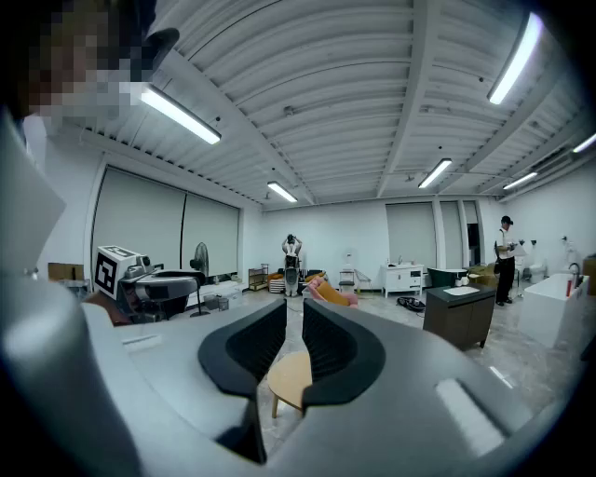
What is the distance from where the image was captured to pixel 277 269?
534.3 centimetres

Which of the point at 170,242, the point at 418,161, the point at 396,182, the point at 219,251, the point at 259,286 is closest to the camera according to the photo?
the point at 418,161

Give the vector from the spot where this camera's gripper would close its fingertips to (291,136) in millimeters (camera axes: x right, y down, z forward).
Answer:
(-68, -1646, 1893)

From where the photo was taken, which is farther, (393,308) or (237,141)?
(393,308)

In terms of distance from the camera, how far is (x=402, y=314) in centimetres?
231.5

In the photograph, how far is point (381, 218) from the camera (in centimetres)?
422.5

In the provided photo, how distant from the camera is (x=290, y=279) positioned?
411.0 centimetres

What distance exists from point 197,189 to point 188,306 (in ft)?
9.508

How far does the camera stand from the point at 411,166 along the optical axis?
8.287 feet

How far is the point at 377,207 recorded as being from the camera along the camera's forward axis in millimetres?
4301

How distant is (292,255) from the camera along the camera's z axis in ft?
13.558

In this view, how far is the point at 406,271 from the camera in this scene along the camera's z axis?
10.881 feet

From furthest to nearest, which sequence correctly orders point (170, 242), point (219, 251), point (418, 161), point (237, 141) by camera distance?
point (219, 251), point (170, 242), point (418, 161), point (237, 141)

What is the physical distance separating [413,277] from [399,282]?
44.3 centimetres

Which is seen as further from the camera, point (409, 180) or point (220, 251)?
point (220, 251)

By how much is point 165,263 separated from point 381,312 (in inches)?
194.37

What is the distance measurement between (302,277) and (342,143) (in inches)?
160.92

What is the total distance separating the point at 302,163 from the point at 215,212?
293.0 cm

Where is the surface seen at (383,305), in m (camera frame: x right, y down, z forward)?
(2.153, 1.701, 2.972)

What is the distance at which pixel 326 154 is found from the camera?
2.455m

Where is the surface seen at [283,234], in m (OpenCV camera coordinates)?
(-0.466, -0.068, 5.411)

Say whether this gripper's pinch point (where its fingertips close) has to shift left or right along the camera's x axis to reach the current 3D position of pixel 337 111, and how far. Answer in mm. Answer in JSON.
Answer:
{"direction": "right", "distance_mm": 564}

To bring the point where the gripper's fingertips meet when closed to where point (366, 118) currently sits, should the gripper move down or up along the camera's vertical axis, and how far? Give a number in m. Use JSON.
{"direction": "up", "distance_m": 1.710}

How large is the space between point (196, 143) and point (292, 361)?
10.704 feet

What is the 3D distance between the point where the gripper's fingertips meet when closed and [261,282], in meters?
5.589

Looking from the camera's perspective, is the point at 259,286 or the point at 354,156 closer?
the point at 354,156

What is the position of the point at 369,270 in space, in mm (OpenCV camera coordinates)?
(2355, 1109, 4187)
